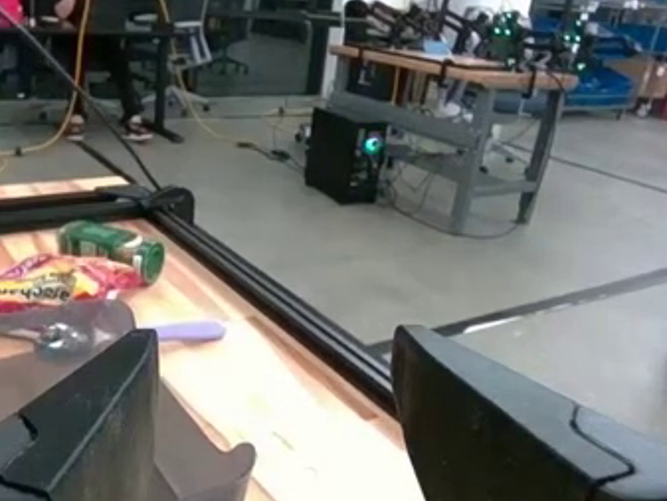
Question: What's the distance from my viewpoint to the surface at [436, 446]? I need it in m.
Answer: That's 0.09 m.

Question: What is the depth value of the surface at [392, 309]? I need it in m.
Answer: Roughly 2.58 m.

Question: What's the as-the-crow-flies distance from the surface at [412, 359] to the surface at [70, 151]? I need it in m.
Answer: Roughly 4.13 m in a straight line.

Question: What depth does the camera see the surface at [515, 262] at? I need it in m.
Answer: 3.24 m or so.

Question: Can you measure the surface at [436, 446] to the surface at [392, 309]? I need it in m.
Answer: Roughly 2.51 m in a straight line.

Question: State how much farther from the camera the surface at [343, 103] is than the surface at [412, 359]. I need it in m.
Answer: The surface at [343, 103] is 3.57 m farther back.

